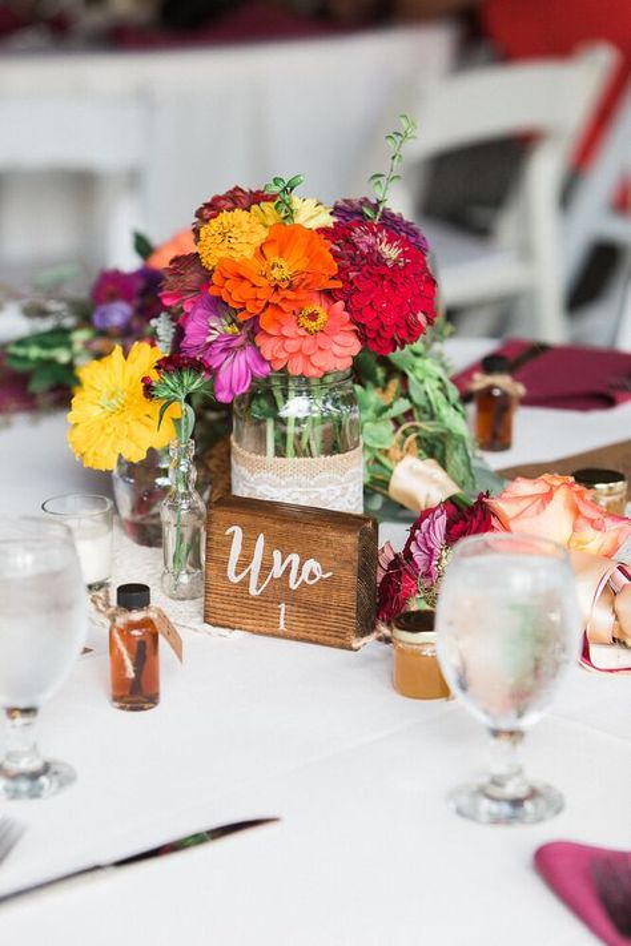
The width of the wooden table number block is 0.12 metres.
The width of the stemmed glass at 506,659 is 0.08 metres.
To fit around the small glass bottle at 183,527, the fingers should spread 0.03 metres.
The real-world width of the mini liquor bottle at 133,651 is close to 0.03 metres.
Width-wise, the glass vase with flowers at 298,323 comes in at 0.19 metres.
